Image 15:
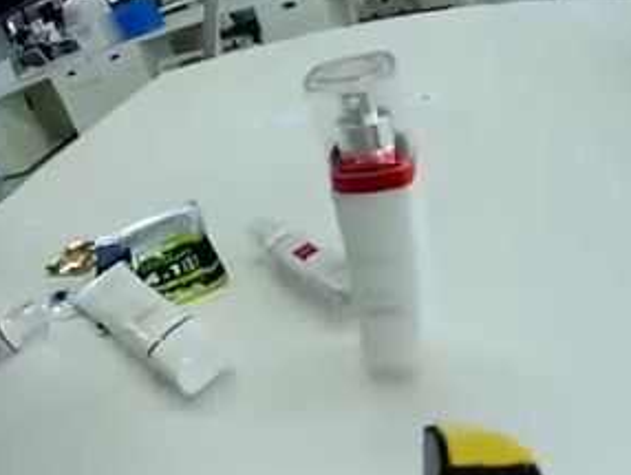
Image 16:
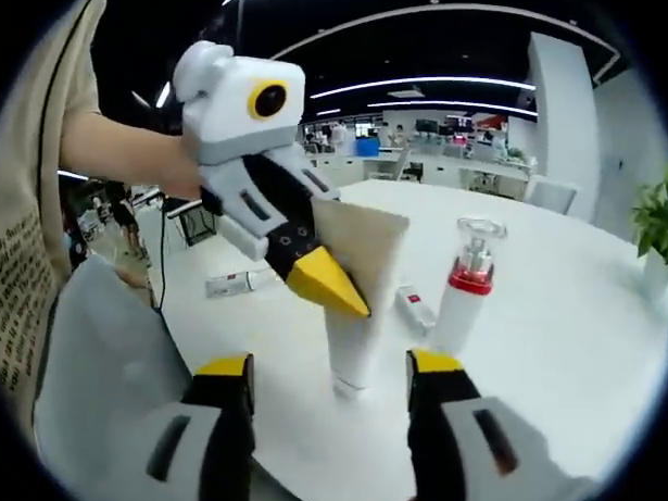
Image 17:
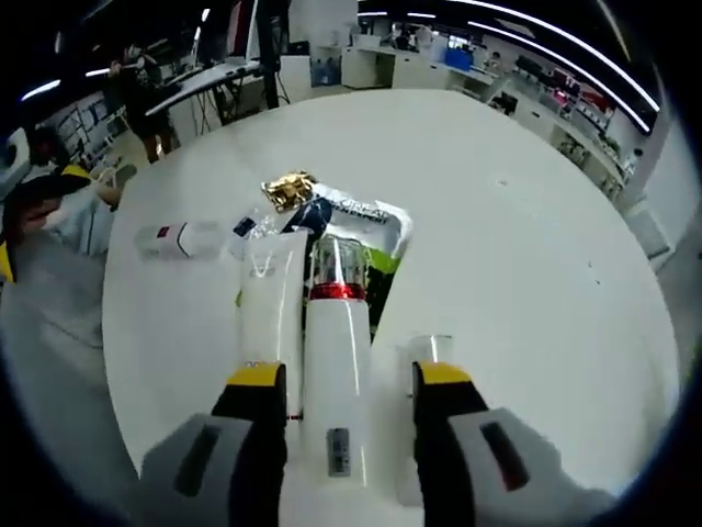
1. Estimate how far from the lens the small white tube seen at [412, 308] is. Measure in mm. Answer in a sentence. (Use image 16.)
From where the picture was taken, the small white tube seen at [412, 308] is about 268 mm away.
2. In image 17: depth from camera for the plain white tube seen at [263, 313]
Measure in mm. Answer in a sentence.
In camera coordinates, the plain white tube seen at [263, 313] has a depth of 151 mm.
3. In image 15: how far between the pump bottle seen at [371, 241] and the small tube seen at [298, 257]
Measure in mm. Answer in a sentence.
A string stretched from the pump bottle seen at [371, 241] to the small tube seen at [298, 257] would measure 122 mm.
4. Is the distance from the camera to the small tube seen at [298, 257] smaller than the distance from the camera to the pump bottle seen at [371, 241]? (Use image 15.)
nope
